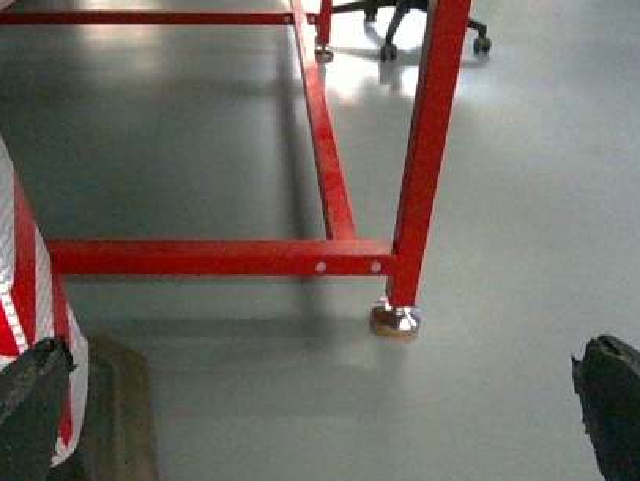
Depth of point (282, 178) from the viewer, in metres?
The depth is 1.403 metres.

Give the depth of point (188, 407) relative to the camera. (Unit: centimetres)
Point (188, 407) sits about 85.5 centimetres away.

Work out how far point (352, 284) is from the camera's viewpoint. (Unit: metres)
About 1.113 metres.

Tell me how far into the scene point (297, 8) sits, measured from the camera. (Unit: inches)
Estimated at 82.5 inches.

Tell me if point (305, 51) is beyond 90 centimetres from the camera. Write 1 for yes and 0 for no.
1

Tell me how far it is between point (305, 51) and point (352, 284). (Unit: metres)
About 0.845 metres.

